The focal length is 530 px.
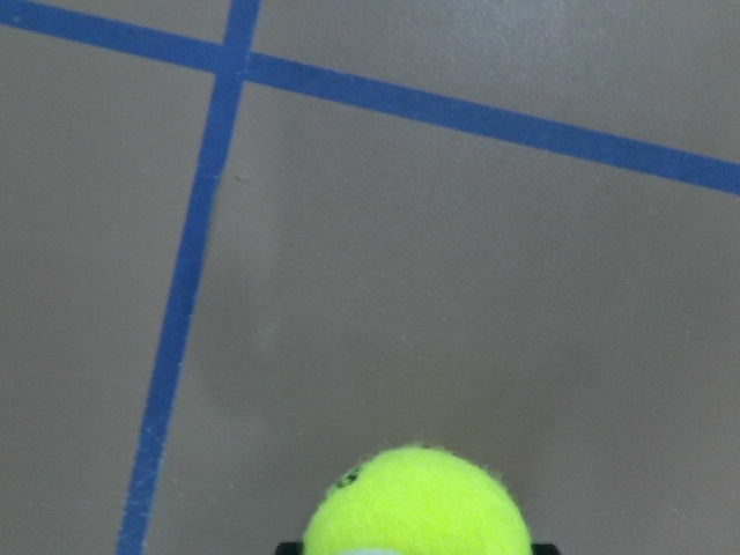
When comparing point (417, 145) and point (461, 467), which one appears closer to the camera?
point (461, 467)

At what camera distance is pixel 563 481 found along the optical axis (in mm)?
190

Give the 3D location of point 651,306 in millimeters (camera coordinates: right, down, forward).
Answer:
(98, 11, 185)

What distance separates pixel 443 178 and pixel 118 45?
12.4cm

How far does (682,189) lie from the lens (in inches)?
7.16

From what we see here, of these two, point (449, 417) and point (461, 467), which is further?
point (449, 417)

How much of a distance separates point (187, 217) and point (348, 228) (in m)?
0.058

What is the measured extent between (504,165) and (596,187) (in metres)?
0.032

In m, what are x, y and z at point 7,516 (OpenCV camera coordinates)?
(-0.138, 0.092, 0.201)

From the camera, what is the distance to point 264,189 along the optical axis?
18.9cm

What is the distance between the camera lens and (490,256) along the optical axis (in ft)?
0.612

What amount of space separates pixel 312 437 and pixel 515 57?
151 mm

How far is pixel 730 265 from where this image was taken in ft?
0.600

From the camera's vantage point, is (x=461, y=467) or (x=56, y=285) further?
(x=56, y=285)

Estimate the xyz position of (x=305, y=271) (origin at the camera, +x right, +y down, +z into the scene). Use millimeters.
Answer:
(-23, -2, 190)

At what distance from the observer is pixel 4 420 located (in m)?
0.199

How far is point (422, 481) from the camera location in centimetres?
13.7

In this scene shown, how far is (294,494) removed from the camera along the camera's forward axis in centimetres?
19.5

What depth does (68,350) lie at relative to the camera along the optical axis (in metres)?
0.196

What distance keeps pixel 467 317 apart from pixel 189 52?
0.443 ft

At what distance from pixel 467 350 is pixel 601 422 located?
0.176ft
